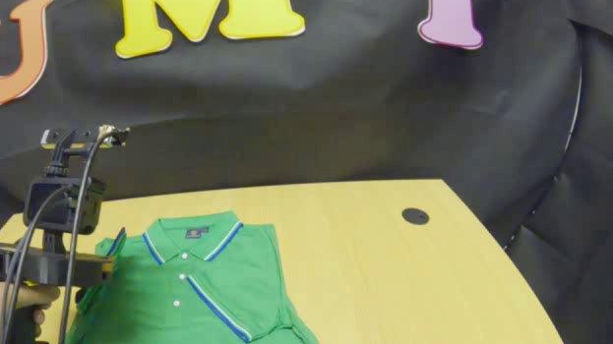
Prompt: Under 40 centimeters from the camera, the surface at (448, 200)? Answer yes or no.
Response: no

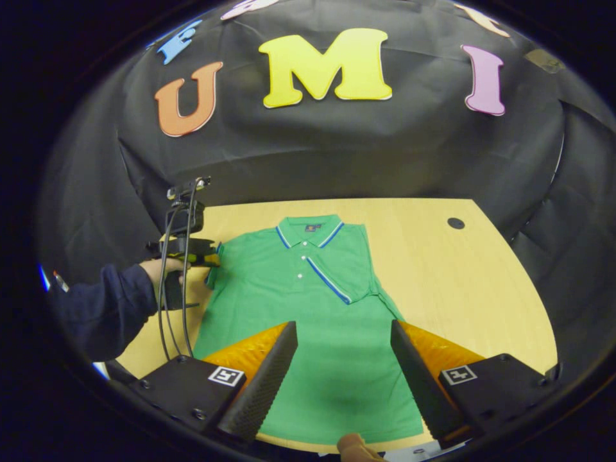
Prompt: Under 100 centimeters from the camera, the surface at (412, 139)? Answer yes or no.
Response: yes

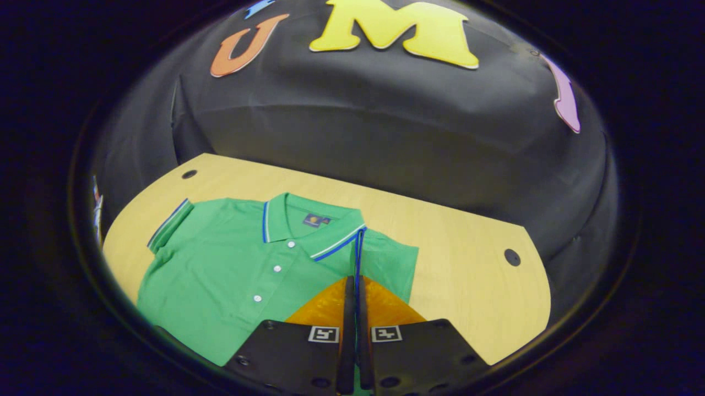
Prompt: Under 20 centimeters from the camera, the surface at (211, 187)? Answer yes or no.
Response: no

